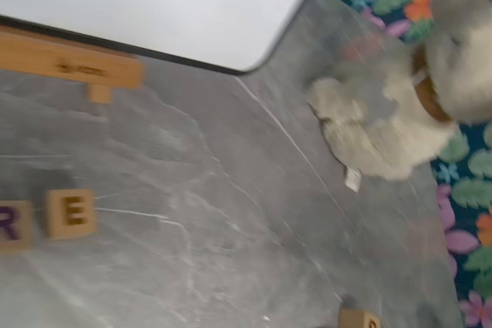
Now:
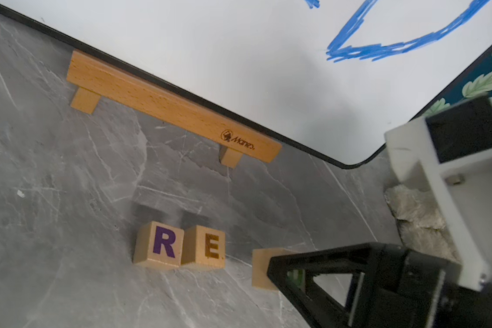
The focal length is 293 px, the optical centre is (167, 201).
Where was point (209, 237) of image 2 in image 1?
[68, 201]
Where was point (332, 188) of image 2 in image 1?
[242, 101]
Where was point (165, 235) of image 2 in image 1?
[0, 216]
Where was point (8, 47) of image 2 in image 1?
out of view
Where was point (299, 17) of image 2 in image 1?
out of view
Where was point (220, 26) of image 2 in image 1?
out of view
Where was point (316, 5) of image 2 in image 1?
out of view
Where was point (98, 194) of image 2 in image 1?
out of view
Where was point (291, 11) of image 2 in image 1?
out of view
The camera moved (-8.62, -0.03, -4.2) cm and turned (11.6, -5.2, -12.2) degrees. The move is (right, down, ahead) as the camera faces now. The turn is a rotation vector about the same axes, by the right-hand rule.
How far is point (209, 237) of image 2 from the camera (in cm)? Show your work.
Same point in image 1: (68, 201)
Lens distortion: small
Corrected for the turn = (68, 201) rotated by (-11.6, 5.2, 12.2) degrees = (92, 242)
Parallax in x = 92 - 209 = -117 px
Pixels from centre = 92 - 167 = -75 px
Depth = (focal length * move right - pixels from centre * move ahead) / parallax = (293 * (-8.62) - (-75) * (-4.2)) / (-117) = (-2525.66 - 315) / (-117) = -2840.66 / (-117) = 24.3 cm
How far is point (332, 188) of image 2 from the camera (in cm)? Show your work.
Same point in image 1: (242, 101)
Lens distortion: small, but non-square pixels can throw off triangulation
Depth ~ 38.7 cm
